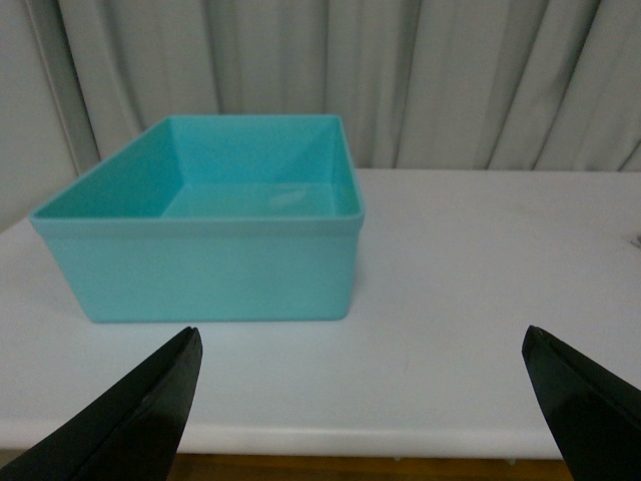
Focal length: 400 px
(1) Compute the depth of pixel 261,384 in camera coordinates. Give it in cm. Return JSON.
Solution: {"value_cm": 29.6}
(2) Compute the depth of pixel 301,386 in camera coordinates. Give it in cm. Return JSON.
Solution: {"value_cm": 29.4}
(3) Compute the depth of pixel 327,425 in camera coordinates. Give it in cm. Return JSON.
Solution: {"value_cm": 26.8}
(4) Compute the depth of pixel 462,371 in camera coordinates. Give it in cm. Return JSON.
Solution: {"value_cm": 30.8}
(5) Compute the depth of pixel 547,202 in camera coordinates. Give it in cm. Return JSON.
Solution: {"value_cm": 58.5}
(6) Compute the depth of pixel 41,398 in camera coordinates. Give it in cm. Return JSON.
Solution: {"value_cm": 28.8}
